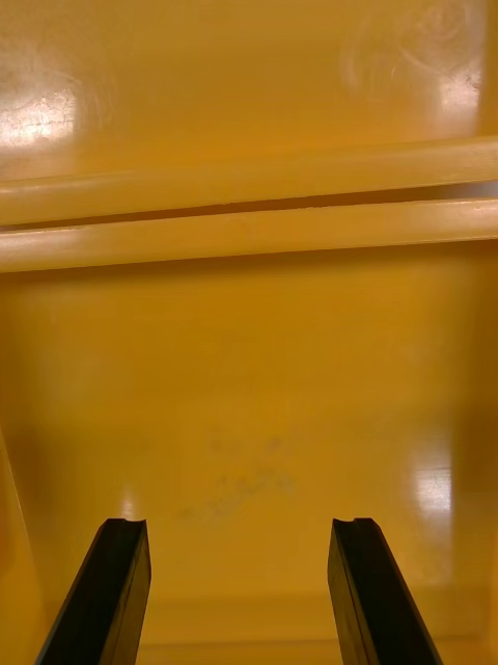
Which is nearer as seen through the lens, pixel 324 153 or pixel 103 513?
pixel 324 153

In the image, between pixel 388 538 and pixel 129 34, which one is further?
pixel 388 538

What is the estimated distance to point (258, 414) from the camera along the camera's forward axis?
0.24m

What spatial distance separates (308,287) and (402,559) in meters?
0.19

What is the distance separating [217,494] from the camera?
0.25 meters

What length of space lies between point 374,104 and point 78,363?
0.672 feet

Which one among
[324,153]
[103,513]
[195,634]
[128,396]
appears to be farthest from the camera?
[195,634]

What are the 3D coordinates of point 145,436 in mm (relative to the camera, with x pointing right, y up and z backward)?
(-56, -62, -242)

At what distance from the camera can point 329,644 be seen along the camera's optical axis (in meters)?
0.28

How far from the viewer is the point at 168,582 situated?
0.27 meters

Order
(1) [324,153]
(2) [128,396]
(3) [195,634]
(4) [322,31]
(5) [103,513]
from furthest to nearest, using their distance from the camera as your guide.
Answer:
(3) [195,634]
(5) [103,513]
(2) [128,396]
(4) [322,31]
(1) [324,153]

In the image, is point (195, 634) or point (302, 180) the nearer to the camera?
point (302, 180)

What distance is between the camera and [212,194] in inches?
5.78

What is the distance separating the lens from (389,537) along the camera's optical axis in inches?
10.19

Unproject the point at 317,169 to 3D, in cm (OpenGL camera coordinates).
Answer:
(2.7, 5.7, -14.4)

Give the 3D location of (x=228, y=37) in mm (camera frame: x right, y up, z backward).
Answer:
(-5, 138, -190)

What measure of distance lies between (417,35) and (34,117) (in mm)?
187

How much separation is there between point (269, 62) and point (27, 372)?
20.7cm

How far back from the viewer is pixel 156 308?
0.731 ft

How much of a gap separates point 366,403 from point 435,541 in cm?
10.9

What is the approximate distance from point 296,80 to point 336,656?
0.35 metres

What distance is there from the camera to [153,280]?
0.719 ft

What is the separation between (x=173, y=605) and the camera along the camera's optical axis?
273mm
